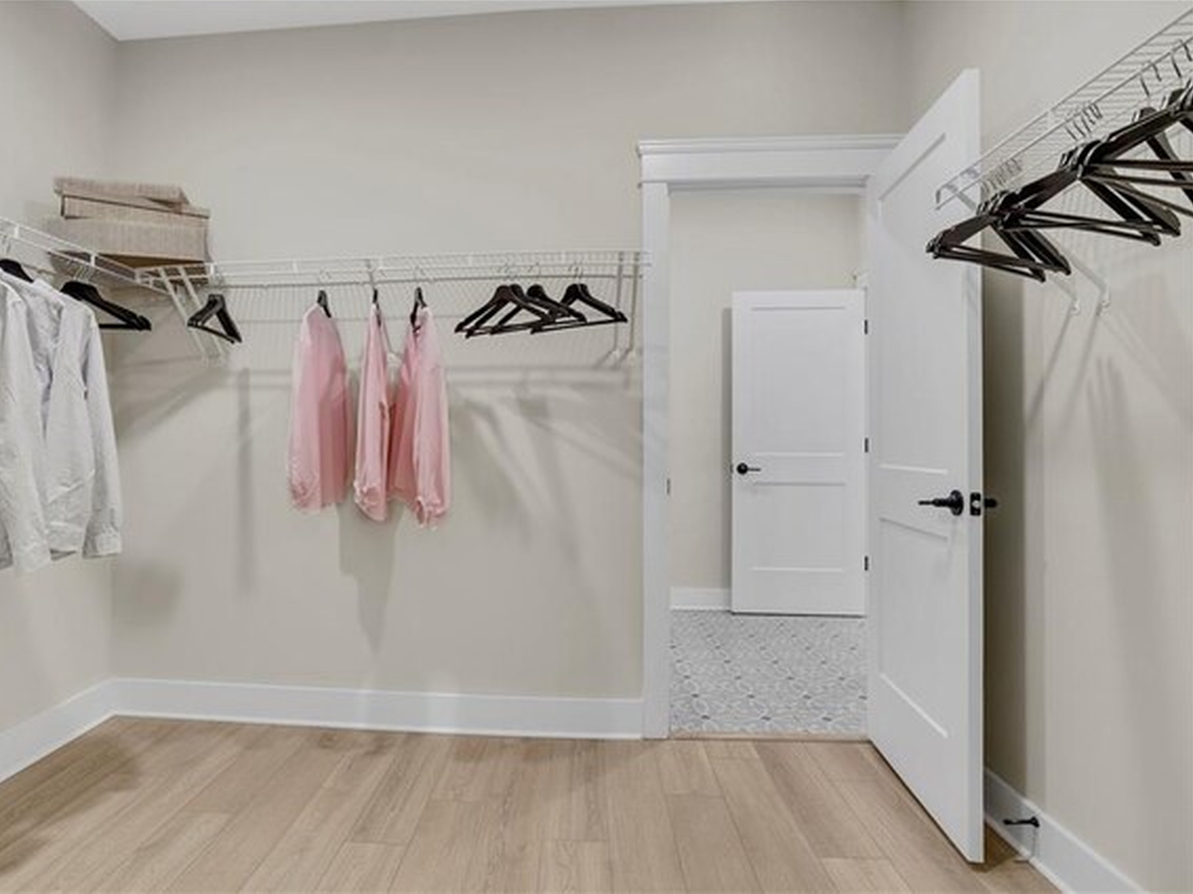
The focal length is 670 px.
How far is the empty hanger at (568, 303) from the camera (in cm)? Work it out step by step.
Edges: (531, 330), (628, 320)
Actual size ≈ 33.6 cm
Apparent size = sqrt((628 - 531)^2 + (330 - 320)^2) = 98 px
Distance from the camera = focal length * actual size / apparent size = 670 * 33.6 / 98 = 229.7 cm
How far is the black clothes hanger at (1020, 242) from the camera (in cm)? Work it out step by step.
Edges: (929, 241), (1070, 273)
Actual size ≈ 33.2 cm
Apparent size = sqrt((1070 - 929)^2 + (273 - 241)^2) = 145 px
Distance from the camera = focal length * actual size / apparent size = 670 * 33.2 / 145 = 153.4 cm
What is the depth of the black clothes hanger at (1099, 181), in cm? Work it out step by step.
Edges: (1005, 193), (1192, 215)
Actual size ≈ 37.1 cm
Apparent size = sqrt((1192 - 1005)^2 + (215 - 193)^2) = 188 px
Distance from the camera = focal length * actual size / apparent size = 670 * 37.1 / 188 = 132.2 cm
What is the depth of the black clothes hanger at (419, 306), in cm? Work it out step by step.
Edges: (421, 287), (413, 330)
Actual size ≈ 15.5 cm
Apparent size = sqrt((421 - 413)^2 + (330 - 287)^2) = 44 px
Distance from the camera = focal length * actual size / apparent size = 670 * 15.5 / 44 = 236.0 cm
